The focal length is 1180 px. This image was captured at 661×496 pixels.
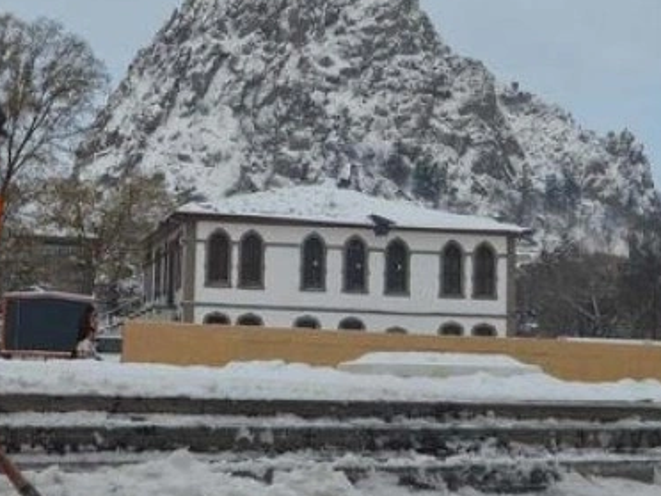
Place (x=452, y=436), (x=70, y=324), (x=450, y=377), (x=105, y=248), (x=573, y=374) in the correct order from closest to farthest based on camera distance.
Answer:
(x=452, y=436) < (x=450, y=377) < (x=573, y=374) < (x=70, y=324) < (x=105, y=248)

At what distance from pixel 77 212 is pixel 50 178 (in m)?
4.11

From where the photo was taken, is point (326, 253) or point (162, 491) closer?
point (162, 491)

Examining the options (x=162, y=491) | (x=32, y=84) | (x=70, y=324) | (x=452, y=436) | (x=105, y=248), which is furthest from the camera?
(x=105, y=248)

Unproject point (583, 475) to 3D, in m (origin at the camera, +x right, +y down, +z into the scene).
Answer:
(1.89, 1.70, 9.03)

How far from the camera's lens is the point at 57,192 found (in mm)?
54503

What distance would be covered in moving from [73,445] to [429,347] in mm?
15215

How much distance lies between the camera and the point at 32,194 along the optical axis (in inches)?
2017

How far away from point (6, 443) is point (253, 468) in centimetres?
153

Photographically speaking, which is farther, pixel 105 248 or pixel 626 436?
pixel 105 248

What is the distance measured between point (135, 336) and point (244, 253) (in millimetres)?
37315

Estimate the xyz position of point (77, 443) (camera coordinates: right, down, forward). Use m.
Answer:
(-1.63, 1.26, 7.55)

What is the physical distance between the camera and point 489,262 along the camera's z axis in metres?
61.1

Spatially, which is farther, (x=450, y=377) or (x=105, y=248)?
(x=105, y=248)

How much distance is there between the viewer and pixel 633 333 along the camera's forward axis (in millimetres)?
73888

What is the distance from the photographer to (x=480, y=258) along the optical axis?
61.0 meters

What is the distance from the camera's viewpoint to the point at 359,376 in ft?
41.3

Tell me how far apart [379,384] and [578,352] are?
41.5 feet

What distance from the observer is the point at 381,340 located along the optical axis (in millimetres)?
22054

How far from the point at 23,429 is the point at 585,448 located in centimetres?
491

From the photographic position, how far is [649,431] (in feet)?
34.7

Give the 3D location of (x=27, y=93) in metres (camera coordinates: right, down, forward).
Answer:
(-12.81, -6.54, 49.34)

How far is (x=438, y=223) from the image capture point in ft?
200
